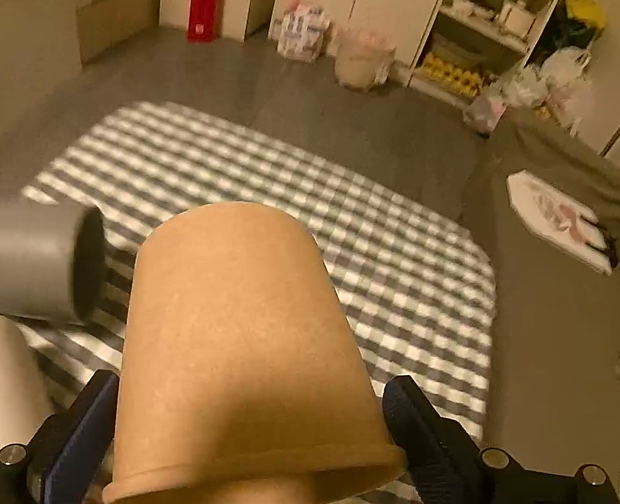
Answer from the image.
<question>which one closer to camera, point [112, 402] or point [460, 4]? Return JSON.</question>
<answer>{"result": "point [112, 402]"}</answer>
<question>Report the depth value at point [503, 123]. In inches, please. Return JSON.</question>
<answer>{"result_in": 33.3}</answer>
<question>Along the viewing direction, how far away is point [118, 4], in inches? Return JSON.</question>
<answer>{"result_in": 49.1}</answer>
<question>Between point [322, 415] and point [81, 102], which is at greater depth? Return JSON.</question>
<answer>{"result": "point [81, 102]"}</answer>
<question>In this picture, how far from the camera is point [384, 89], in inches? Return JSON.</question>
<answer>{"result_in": 63.0}</answer>
